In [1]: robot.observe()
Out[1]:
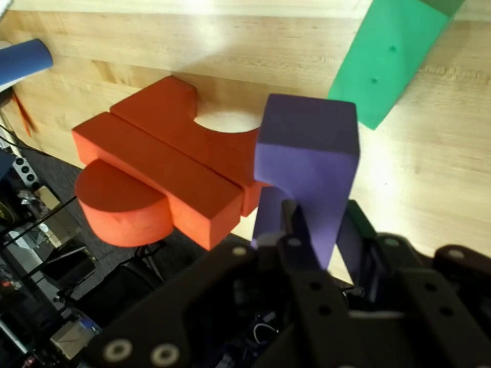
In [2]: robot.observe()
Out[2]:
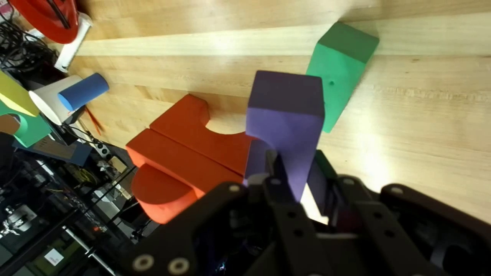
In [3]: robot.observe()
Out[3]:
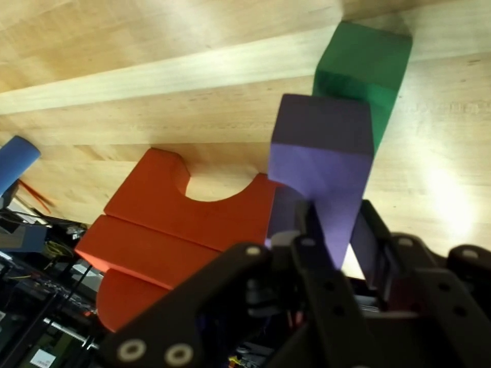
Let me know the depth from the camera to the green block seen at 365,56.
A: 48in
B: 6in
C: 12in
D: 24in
B

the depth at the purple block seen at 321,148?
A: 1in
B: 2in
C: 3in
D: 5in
D

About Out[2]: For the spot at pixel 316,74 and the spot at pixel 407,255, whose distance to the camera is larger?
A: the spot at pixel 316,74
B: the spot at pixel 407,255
A

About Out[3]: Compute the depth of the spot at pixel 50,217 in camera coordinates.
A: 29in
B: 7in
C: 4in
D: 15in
A

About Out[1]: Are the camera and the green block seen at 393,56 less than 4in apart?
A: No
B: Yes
A

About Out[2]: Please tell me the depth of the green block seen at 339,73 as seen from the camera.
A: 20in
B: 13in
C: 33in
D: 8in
D

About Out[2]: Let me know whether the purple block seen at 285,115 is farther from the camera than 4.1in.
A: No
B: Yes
B

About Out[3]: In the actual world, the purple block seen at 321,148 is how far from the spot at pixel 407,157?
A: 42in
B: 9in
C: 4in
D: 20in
C

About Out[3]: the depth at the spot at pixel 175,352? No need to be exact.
3in

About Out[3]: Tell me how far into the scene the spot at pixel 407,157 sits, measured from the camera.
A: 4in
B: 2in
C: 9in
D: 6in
C

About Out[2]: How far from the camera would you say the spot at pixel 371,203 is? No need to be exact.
4in

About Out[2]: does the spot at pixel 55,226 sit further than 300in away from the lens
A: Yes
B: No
B

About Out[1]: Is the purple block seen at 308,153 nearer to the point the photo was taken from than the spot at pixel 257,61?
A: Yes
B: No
A

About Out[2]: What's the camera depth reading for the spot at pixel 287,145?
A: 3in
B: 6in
B

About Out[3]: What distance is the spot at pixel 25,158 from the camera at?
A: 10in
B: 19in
B

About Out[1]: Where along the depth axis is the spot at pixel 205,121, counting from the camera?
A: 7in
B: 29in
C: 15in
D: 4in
C

